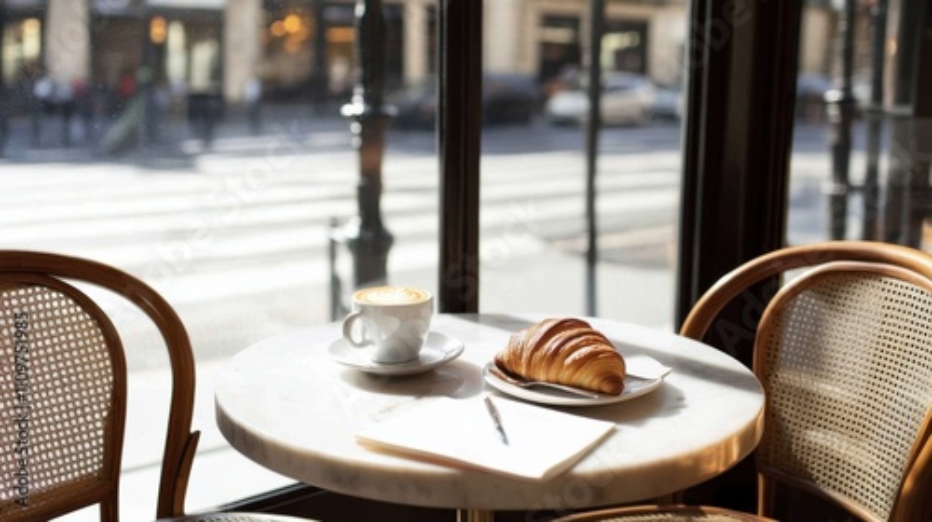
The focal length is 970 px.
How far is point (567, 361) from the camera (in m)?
1.098
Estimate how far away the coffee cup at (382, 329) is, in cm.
117.7
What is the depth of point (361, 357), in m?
1.209
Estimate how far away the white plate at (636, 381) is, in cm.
109.8
